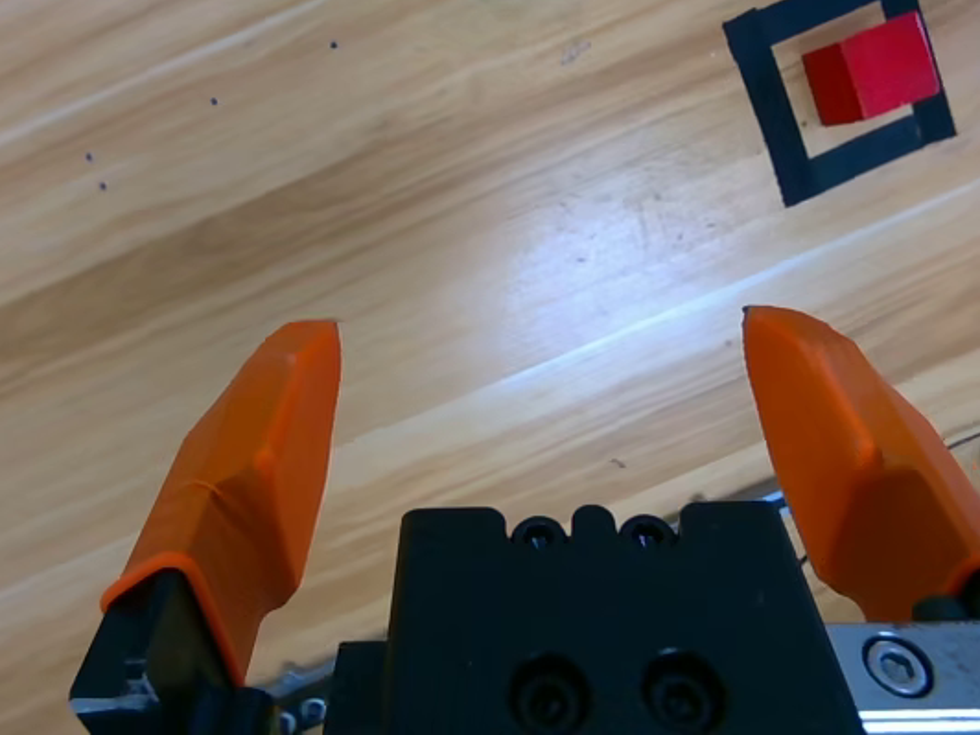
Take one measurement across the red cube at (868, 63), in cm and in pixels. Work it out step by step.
Physical size ≈ 3.9 cm
Edge pixels: (857, 33), (886, 111)
Size in the image = sqrt((886 - 857)^2 + (111 - 33)^2) = 83 px
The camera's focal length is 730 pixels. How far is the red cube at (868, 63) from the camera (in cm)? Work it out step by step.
Distance = focal length * physical size / size in the image = 730 * 3.9 / 83 = 34.3 cm
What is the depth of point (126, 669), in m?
0.07
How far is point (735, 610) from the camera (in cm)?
6.7
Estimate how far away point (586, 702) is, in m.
0.06
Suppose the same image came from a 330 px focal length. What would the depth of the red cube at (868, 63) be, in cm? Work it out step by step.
Distance = focal length * physical size / size in the image = 330 * 3.9 / 83 = 15.5 cm
